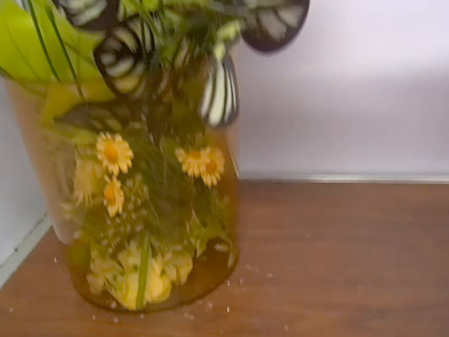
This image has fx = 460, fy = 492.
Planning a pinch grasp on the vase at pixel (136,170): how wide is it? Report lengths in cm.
around 14.3 cm
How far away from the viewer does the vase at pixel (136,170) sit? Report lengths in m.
around 0.306 m
